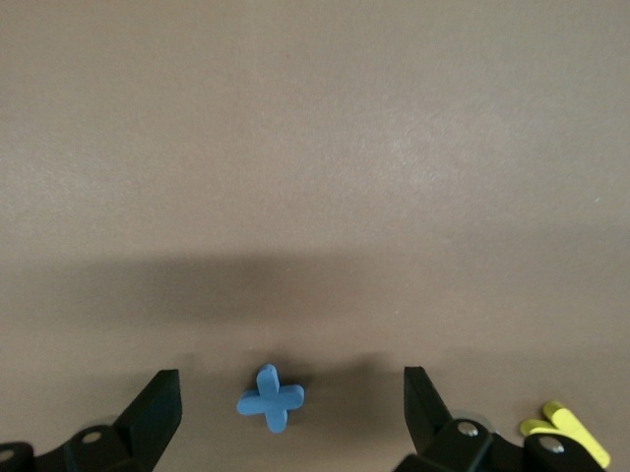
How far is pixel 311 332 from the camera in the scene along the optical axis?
0.17m

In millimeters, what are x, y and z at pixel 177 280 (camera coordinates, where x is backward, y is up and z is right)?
(-175, -20, -64)

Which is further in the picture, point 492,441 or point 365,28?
point 365,28

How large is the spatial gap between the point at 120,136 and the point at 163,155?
0.072 feet

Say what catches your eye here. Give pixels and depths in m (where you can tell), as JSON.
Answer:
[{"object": "yellow letter", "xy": [563, 429]}, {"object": "blue X-shaped letter", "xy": [271, 397], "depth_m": 0.169}]

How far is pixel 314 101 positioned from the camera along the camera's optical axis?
169 millimetres

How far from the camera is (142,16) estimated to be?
0.17m

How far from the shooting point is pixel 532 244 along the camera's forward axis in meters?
0.17

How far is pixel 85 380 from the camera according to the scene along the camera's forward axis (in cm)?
17.9

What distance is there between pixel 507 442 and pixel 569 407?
0.307ft

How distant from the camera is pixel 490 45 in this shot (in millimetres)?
165

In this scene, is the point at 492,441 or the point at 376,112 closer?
the point at 492,441

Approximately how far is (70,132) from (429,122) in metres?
0.16

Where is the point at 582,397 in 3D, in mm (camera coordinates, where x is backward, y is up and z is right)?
(-172, -73, 121)

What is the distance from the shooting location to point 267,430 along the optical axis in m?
0.18

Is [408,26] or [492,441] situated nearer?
[492,441]

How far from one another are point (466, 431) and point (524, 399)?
92 mm

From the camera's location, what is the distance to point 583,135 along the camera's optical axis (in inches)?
6.53
